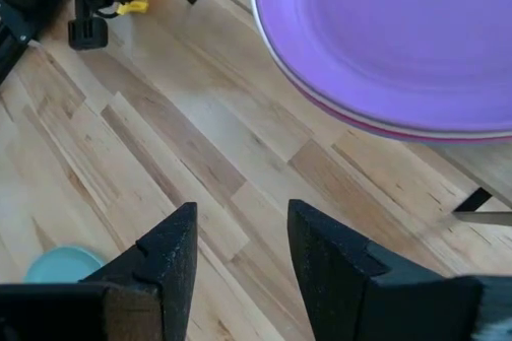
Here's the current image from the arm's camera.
find the forward offset of the purple plate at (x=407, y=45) from the fingertips along the gripper's axis
Tell me briefly. Answer: Still 8 cm.
In order to align with the purple plate, should the arm translate left or right? Tell me briefly. Answer: The answer is right.
